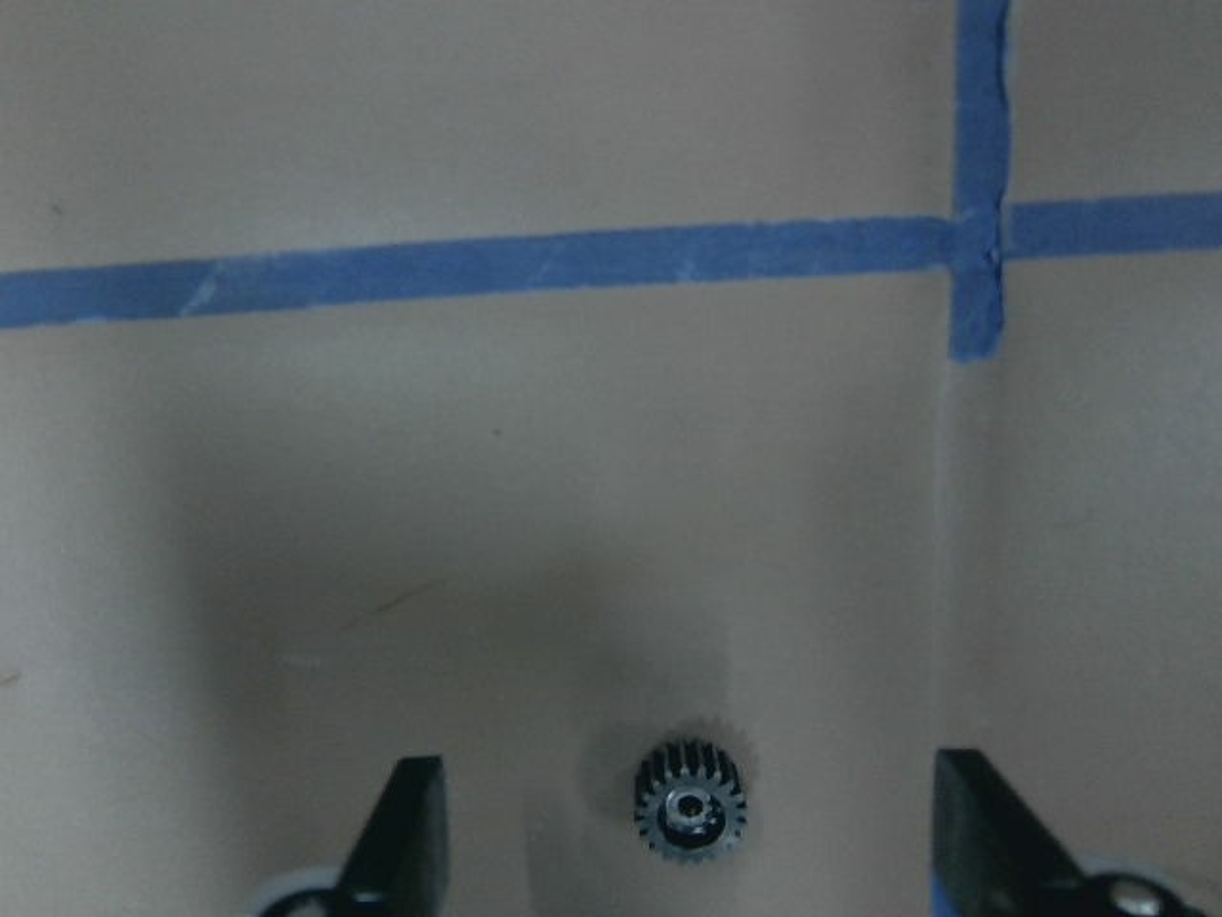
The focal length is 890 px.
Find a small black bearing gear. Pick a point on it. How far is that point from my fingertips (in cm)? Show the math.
Where the fingertips would meet: at (684, 779), depth ≈ 16.0 cm
Small black bearing gear: at (690, 801), depth ≈ 17.8 cm
Ahead = object depth - fingertip depth = 17.8 - 16.0 = 1.8 cm
Right of the fingertips ≈ 0.2 cm
Down from the fingertips ≈ 1.1 cm
Total distance = sqrt(ahead^2 + right^2 + down^2) = sqrt(1.8^2 + 0.2^2 + 1.1^2) = 2.1 cm
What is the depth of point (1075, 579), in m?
0.17
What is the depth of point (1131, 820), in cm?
18.3
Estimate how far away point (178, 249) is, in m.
0.16
